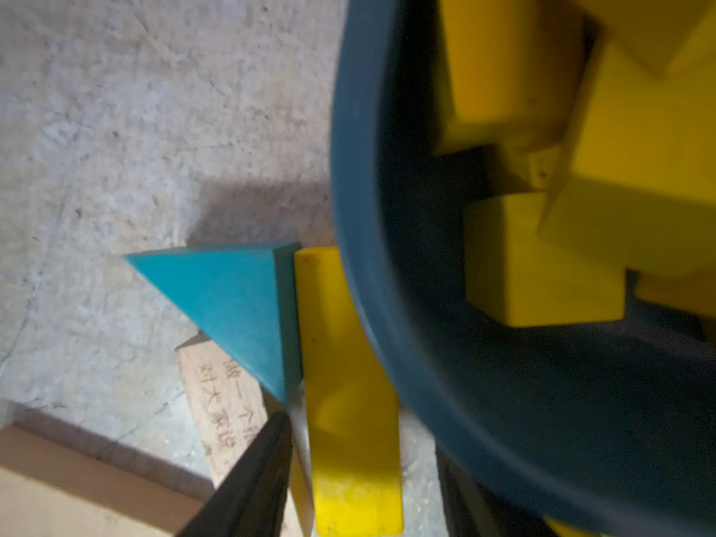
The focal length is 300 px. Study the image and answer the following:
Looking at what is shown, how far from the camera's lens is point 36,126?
0.103 m

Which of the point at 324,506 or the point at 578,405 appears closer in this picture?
the point at 578,405

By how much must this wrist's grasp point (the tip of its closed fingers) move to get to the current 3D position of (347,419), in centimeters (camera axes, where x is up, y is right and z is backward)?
(0.4, -0.4, -0.1)

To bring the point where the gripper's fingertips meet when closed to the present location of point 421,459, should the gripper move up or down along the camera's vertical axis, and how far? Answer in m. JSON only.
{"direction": "down", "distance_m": 0.018}

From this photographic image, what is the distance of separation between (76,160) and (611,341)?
192 mm

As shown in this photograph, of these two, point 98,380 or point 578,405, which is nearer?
point 578,405

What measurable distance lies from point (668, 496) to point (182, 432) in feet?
0.442

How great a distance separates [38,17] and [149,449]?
5.72 inches

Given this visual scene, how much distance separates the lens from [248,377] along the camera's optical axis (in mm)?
96

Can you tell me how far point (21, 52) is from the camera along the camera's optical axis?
0.101 m

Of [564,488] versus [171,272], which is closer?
[564,488]

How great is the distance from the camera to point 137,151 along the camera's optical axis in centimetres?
10.4

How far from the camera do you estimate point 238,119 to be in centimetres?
10.2

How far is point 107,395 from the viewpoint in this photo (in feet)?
0.373

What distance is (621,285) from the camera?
0.237 ft

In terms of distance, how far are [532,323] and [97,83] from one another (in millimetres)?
151

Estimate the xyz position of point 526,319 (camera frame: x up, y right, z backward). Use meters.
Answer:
(-0.011, 0.041, -0.073)

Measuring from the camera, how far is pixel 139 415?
0.114 meters

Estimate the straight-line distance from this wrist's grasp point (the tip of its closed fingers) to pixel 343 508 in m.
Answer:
0.026

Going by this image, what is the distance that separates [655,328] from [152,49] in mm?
191

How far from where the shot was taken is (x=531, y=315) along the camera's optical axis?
7.3 centimetres

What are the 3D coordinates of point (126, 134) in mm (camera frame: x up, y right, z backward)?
(43, -79, -103)

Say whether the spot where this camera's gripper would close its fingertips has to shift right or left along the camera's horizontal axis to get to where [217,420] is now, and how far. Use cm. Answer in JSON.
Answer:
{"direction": "left", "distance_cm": 4.7}

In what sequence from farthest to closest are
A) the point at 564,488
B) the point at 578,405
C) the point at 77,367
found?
1. the point at 77,367
2. the point at 578,405
3. the point at 564,488

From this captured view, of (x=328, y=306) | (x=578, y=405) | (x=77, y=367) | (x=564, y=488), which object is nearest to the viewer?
(x=564, y=488)

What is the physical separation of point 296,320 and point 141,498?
88mm

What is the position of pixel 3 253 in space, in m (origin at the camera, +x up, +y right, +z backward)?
(0.005, -0.128, -0.108)
